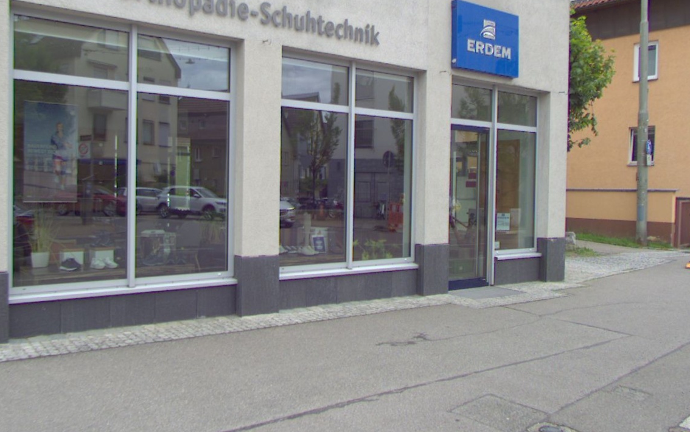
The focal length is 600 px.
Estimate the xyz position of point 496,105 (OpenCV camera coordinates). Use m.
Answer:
(2.63, -1.87, 10.94)

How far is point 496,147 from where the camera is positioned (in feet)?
36.0

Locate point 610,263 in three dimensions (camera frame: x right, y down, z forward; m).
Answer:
(5.41, 0.93, 13.25)

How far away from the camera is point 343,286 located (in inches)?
300

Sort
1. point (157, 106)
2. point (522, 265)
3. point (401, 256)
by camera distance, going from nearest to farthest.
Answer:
point (401, 256)
point (522, 265)
point (157, 106)

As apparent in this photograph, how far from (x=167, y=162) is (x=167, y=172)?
0.19 metres

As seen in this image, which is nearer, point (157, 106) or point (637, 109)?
point (157, 106)

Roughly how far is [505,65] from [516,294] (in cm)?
318

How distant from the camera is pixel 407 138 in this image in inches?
339

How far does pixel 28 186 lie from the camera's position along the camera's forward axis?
6096mm

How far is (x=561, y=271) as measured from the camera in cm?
1042

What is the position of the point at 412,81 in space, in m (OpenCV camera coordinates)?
(0.92, -1.77, 8.44)

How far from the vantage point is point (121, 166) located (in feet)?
39.1

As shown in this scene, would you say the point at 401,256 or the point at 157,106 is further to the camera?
the point at 157,106

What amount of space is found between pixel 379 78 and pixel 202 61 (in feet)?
9.38

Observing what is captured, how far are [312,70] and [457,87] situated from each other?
283 cm

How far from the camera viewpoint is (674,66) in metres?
20.9

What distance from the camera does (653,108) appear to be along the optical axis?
21320mm

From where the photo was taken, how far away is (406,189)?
864 cm

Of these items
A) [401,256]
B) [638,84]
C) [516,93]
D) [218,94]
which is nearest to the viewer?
[218,94]

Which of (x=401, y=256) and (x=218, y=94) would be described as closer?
(x=218, y=94)

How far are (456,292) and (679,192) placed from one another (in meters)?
13.3

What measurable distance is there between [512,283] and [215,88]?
5.58 meters
